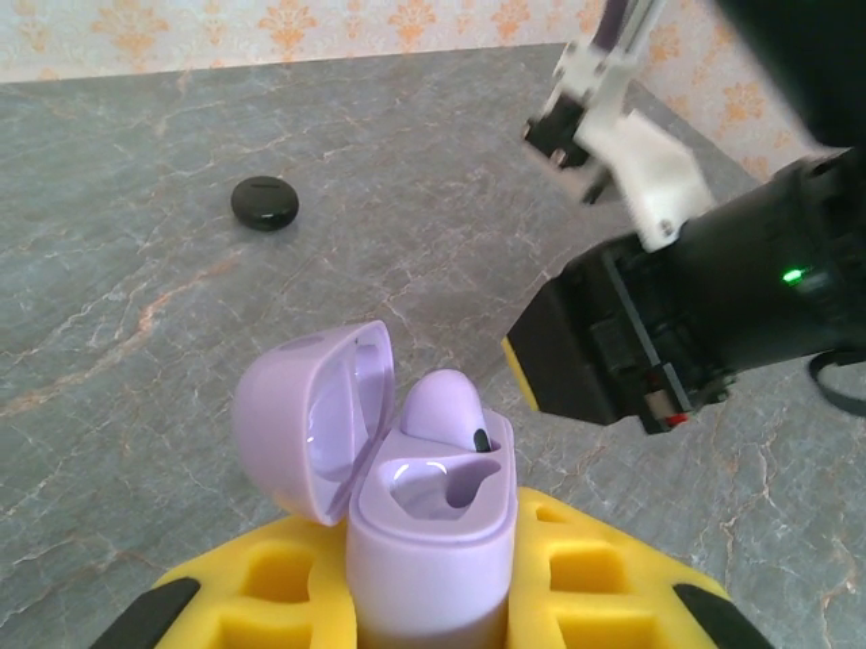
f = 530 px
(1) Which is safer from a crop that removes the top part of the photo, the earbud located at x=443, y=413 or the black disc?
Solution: The earbud.
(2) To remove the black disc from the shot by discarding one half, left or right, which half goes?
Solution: Left.
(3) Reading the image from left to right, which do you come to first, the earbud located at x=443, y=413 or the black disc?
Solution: The black disc.
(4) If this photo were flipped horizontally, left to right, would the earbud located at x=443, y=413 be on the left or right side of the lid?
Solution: Left.
